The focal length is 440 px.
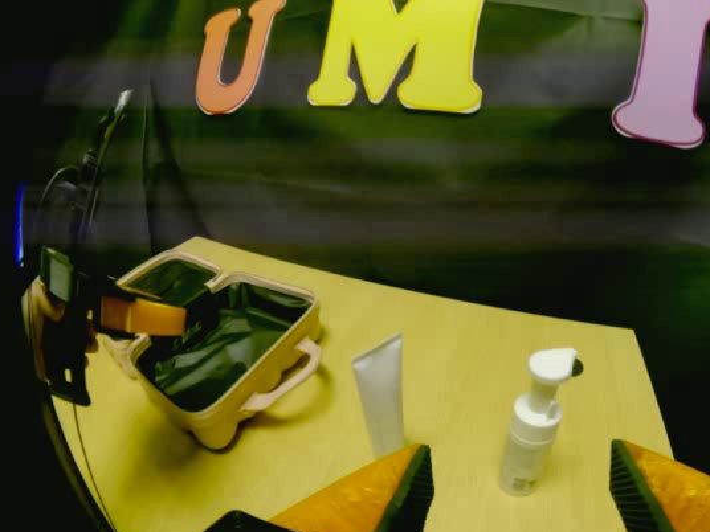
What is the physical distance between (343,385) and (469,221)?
1.290ft

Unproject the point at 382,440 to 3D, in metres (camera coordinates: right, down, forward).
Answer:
(0.017, 0.196, 0.410)

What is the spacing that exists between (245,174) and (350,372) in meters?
0.579

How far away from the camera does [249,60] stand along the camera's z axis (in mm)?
862

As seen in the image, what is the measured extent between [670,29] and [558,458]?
75.5 cm

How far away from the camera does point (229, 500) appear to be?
40.1 cm

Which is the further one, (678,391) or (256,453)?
(678,391)

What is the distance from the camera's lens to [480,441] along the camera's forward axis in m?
0.460

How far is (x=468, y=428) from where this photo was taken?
48.5 cm

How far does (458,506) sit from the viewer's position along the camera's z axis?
0.375 meters

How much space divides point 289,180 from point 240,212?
0.559ft

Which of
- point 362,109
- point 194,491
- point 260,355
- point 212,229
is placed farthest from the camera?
point 212,229

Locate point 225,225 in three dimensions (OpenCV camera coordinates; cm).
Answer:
(-32.2, -11.1, 102.8)

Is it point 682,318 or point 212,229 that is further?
point 212,229

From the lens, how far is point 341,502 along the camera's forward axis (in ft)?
0.347

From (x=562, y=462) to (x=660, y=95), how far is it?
0.642 meters

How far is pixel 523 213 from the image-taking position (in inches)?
27.71

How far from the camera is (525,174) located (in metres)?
0.677

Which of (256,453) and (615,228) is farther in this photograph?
(615,228)

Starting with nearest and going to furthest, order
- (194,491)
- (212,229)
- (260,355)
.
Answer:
(194,491) < (260,355) < (212,229)

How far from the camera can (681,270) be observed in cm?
61.6

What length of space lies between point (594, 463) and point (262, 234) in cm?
82.6

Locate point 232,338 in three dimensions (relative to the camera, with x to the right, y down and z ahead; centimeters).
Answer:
(-18.5, 11.1, 61.3)
